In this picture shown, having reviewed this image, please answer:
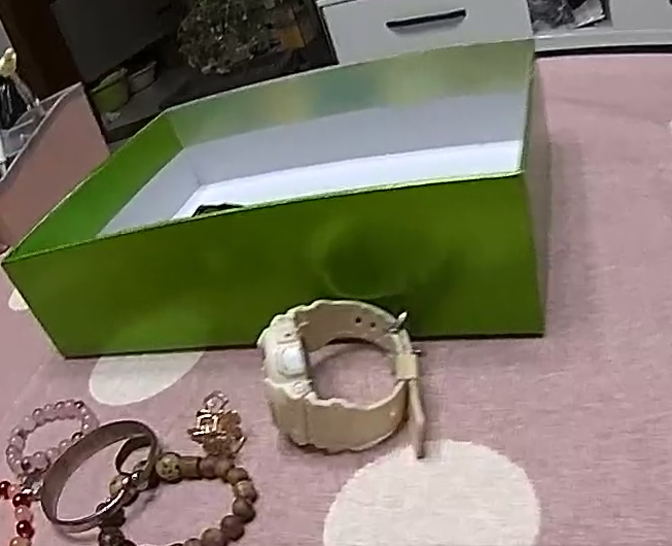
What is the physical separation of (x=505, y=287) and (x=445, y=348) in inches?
1.56

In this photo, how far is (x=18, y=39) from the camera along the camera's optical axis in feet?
8.08

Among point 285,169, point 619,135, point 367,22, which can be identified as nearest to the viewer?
point 619,135

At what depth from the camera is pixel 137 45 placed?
3.50 metres

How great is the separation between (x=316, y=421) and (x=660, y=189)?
240 millimetres

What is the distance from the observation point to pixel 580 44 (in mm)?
1711

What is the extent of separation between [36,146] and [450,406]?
1.728 ft

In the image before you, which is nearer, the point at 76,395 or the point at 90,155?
the point at 76,395

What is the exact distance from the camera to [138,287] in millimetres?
300

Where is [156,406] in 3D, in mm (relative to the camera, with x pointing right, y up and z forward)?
(-86, -61, 290)

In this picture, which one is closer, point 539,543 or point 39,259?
point 539,543

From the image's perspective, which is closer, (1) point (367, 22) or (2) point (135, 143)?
(2) point (135, 143)

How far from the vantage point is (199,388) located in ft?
0.96

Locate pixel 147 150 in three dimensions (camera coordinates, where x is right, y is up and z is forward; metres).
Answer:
(-0.138, 0.094, 0.452)

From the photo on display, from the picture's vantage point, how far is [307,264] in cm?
26.4

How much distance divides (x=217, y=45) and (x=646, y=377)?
2.05 meters

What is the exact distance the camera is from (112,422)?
0.906 ft

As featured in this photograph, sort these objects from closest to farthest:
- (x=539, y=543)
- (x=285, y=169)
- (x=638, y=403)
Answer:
(x=539, y=543) < (x=638, y=403) < (x=285, y=169)

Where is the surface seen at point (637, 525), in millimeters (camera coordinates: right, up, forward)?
(94, -74, 169)

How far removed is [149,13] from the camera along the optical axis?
3610 millimetres

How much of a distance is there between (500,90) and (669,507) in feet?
0.97

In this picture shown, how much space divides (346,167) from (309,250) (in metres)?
0.20

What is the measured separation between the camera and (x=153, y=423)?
281 mm
